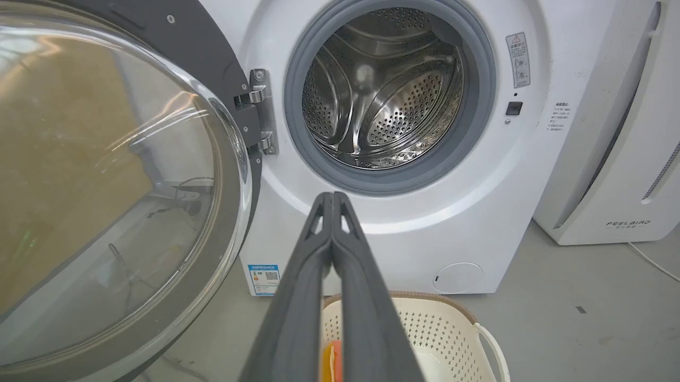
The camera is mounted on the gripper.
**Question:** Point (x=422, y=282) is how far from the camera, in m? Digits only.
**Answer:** 0.602

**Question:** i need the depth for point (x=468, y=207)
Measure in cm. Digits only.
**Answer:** 48.9

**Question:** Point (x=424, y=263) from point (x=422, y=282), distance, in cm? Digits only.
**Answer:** 6.4

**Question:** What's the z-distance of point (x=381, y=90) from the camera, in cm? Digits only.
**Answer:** 75.4

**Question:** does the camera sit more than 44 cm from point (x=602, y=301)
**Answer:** yes

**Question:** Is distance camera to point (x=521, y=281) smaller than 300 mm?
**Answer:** no

